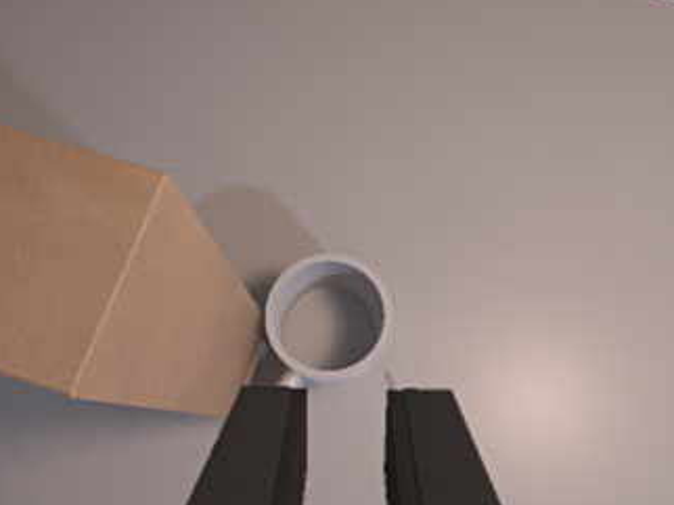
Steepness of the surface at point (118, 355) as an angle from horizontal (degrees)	90 deg
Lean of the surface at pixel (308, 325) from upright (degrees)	90 deg
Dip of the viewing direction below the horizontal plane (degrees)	73 deg
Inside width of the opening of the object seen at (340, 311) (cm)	6.2 centimeters
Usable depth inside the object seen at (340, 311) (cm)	5.6 centimeters
